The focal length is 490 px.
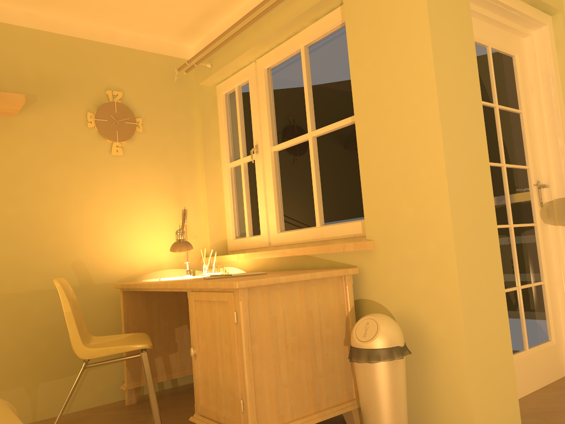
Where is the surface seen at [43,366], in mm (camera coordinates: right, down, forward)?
(-1362, 881, 2785)

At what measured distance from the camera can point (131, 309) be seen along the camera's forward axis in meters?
2.96

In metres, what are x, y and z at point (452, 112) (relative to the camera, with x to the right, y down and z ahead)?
(0.71, -0.42, 2.04)

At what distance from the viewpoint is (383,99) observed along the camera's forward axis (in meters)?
2.21

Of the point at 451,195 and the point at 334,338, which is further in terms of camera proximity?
the point at 334,338

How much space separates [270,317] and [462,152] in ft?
3.47

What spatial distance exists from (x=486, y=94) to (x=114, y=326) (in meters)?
2.57

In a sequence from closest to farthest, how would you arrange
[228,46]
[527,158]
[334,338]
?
1. [334,338]
2. [527,158]
3. [228,46]

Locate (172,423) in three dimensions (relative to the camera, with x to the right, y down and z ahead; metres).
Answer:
(-0.56, 1.08, 2.50)

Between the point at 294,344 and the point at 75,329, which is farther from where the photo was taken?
the point at 75,329

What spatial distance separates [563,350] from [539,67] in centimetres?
166

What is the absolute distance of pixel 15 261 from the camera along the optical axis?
109 inches

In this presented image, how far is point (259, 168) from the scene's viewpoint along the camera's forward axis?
3.20m

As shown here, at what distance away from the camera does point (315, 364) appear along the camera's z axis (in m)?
2.13

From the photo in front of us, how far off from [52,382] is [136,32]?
2292mm

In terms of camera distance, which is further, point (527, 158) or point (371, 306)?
point (527, 158)

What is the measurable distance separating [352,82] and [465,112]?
554 millimetres

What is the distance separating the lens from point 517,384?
2.44 metres

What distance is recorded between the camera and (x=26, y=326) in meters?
2.76

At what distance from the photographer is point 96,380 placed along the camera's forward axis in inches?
116

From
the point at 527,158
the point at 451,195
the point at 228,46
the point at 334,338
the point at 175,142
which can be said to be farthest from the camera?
the point at 175,142

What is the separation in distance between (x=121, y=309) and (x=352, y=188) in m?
1.57

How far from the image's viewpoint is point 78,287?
2.95m
